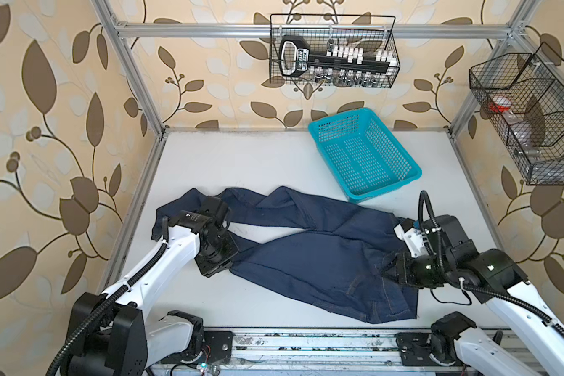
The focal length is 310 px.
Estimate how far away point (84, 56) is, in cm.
83.3
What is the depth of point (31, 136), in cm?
65.9
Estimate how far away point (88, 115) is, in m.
0.842
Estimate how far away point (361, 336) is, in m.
0.783
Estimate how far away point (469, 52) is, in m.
1.009
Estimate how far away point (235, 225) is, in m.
0.973
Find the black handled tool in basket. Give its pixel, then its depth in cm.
(294, 51), 84.2 cm
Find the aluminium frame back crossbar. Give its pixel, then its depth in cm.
(123, 32), 93.1 cm
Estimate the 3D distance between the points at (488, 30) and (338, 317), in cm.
93.2
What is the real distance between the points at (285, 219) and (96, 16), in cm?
81.1
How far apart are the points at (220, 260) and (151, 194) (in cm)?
45.6
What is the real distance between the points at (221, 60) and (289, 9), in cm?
27.9
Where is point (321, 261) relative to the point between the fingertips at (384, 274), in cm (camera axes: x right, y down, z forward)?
-13.7, 0.9, 11.7
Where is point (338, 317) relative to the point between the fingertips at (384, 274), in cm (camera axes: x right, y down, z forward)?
-10.0, 13.6, 6.4
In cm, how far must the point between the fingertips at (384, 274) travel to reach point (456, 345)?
18.9
